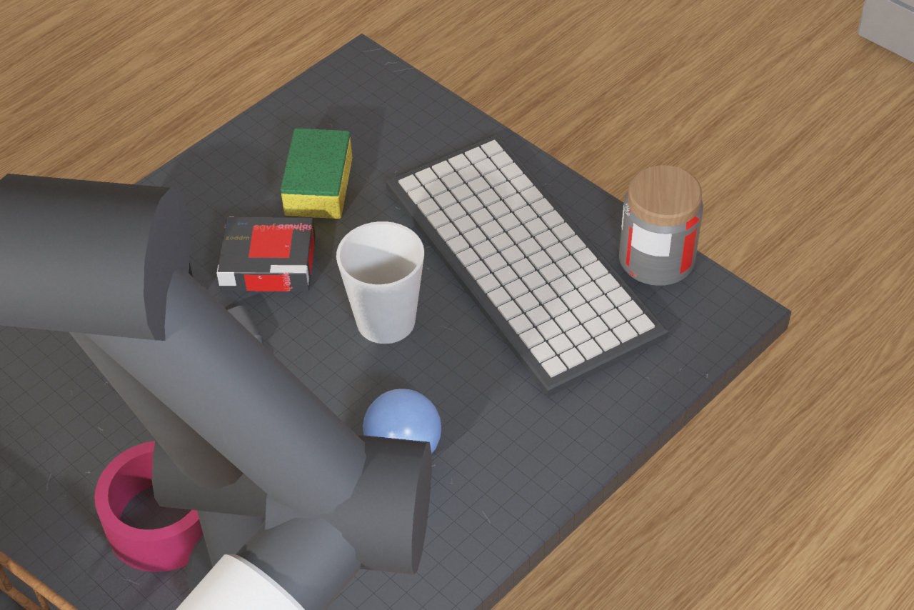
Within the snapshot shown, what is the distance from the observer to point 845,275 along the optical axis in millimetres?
2334

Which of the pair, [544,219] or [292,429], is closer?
[292,429]

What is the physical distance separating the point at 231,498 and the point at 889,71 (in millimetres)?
1875

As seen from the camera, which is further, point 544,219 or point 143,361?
point 544,219

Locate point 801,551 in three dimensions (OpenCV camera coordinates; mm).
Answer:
(457, 326, 2027)

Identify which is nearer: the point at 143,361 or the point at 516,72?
the point at 143,361

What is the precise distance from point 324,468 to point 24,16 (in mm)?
2127

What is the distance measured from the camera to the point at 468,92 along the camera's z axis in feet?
8.57

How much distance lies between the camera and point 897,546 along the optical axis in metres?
2.03

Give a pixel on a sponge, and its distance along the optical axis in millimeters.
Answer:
(316, 173), 1491 millimeters

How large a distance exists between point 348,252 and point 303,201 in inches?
5.44

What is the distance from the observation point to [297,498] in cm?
85.7

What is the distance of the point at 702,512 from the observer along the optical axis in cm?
206.8

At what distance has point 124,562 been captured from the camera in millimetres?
1261

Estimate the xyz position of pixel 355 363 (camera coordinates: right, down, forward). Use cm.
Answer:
(-9.2, 5.3, 139.0)

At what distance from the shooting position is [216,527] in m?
1.12

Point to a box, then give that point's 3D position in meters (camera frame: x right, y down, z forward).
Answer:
(266, 254), at (-0.179, -0.047, 1.441)

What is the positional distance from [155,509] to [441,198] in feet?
1.37

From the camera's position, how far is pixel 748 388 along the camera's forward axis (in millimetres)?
2200
